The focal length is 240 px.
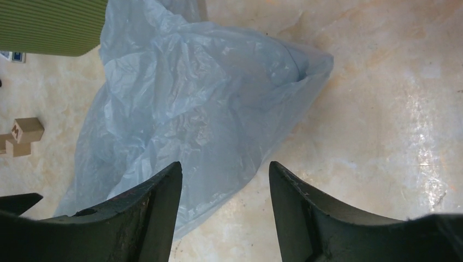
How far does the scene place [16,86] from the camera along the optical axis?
416 mm

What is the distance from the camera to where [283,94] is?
0.21m

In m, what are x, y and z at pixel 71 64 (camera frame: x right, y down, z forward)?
(-0.233, -0.099, 0.339)

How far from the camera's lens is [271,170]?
0.472ft

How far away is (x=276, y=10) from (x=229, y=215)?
0.20 m

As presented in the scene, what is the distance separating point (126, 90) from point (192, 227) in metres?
0.17

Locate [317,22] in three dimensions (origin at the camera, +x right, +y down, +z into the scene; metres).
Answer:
(0.069, -0.089, 0.190)

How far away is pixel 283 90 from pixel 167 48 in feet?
0.41

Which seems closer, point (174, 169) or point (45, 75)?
point (174, 169)

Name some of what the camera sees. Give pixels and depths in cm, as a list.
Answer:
- bag (191, 92): 23.7 cm

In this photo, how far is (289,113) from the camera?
0.689 ft

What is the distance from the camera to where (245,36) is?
0.21 m

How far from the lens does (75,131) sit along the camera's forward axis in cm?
35.4

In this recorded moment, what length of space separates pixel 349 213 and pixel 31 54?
0.50 m

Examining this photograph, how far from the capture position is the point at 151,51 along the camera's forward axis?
24.7 centimetres

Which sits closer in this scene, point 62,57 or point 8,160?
point 62,57

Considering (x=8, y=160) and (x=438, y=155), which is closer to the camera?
(x=438, y=155)

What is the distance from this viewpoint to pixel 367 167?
0.19m
